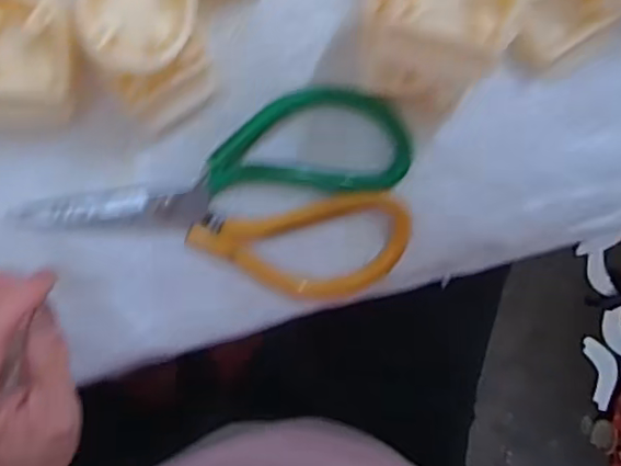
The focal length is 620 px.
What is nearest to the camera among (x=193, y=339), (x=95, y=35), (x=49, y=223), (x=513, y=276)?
(x=95, y=35)

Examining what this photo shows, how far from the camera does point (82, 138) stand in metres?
0.303

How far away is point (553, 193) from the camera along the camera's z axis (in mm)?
340

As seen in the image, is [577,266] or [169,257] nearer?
[169,257]

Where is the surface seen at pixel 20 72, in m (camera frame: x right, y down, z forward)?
(-0.130, -0.071, 0.262)

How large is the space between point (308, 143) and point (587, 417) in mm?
1091

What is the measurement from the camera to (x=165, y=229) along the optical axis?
0.994 feet

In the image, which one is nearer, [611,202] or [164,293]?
[164,293]

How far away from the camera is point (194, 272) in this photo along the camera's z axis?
31.3 cm

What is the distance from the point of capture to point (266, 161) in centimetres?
31.6

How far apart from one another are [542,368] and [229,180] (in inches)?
40.20

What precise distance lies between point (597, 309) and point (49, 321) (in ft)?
3.622

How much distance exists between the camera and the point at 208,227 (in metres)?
0.307

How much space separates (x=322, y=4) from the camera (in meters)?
0.306

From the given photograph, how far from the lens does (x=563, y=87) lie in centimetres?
32.9

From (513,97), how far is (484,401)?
37.48 inches

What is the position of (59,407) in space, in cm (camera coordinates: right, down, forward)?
(-10.8, 7.5, 26.2)

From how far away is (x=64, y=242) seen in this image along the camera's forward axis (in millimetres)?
297

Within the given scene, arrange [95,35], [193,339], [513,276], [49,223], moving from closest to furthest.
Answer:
[95,35]
[49,223]
[193,339]
[513,276]

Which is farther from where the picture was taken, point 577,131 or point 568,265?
point 568,265

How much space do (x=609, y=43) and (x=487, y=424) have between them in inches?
38.41

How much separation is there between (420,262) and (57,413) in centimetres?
19.3

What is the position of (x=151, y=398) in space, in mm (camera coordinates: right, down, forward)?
(-125, 129, 483)
